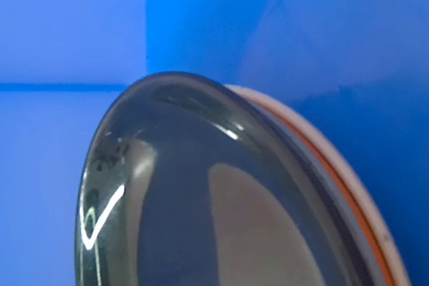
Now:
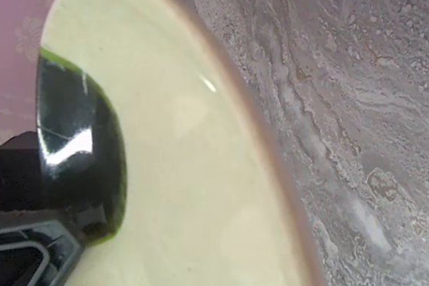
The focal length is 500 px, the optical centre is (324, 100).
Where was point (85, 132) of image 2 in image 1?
out of view
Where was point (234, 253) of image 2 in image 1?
out of view
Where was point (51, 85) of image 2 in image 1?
out of view
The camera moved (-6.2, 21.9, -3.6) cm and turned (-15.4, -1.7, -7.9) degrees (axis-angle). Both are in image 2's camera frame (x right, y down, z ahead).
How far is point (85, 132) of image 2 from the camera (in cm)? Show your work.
In image 1: out of view, so can't triangulate
Depth: about 16.9 cm
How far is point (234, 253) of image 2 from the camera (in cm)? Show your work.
In image 1: out of view, so can't triangulate
Depth: about 13.8 cm
